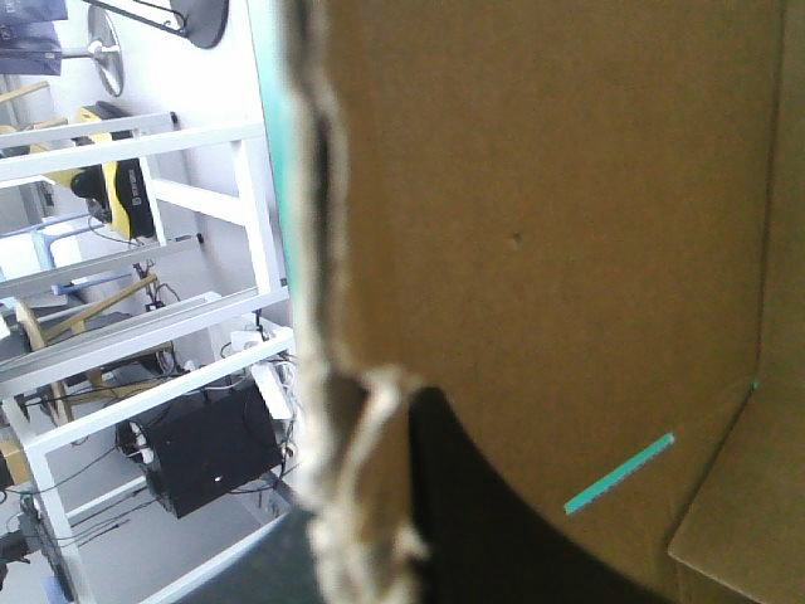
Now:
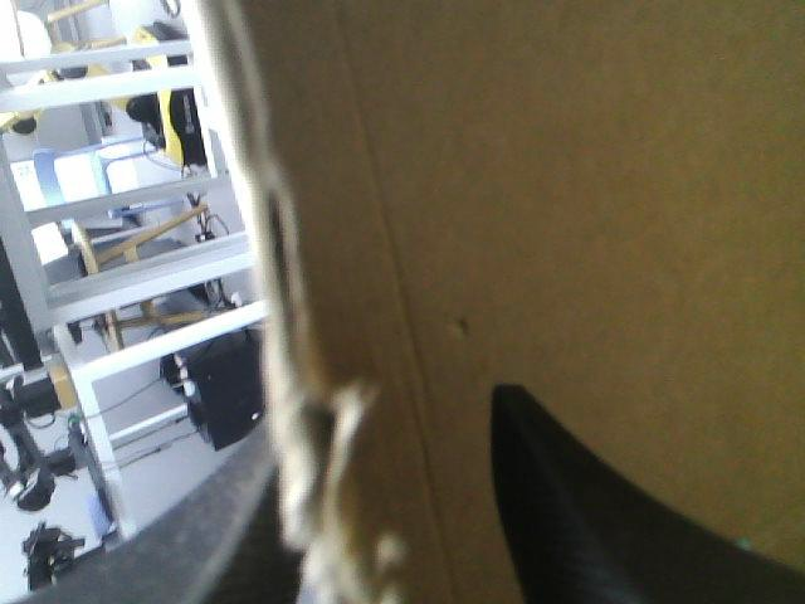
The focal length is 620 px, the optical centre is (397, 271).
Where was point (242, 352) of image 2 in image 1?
[201, 414]
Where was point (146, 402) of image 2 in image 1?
[103, 472]
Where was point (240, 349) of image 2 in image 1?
[200, 411]
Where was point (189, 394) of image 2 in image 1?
[147, 461]
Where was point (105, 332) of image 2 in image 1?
[52, 410]
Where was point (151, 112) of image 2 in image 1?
[96, 187]
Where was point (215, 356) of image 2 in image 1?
[173, 420]
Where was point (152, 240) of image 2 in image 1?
[99, 315]
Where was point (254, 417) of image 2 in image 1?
[217, 479]
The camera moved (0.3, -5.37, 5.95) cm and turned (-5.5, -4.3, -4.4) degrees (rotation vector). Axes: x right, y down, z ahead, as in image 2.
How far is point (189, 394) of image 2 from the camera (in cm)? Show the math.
Match in image 1: (147, 461)
Lens distortion: small
Corrected for the turn = (147, 461) rotated by (5.5, 4.3, 4.4) degrees = (194, 377)
Parallax in y = 377 - 394 = -17 px
Pixels from centre = 377 - 271 = 106 px
Depth = (focal length × move down - pixels from centre × move ahead) / parallax = (620 × (-5.37) - 106 × 5.95) / (-17) = (-3329.4 - 630.7) / (-17) = -3960.1 / (-17) = 232.9 cm
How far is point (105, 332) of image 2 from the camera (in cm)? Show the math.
Match in image 1: (52, 410)
Lens distortion: small
Corrected for the turn = (52, 410) rotated by (5.5, 4.3, 4.4) degrees = (108, 321)
Parallax in y = 321 - 332 = -11 px
Pixels from centre = 321 - 271 = 50 px
Depth = (focal length × move down - pixels from centre × move ahead) / parallax = (620 × (-5.37) - 50 × 5.95) / (-11) = (-3329.4 - 297.5) / (-11) = -3626.9 / (-11) = 329.7 cm
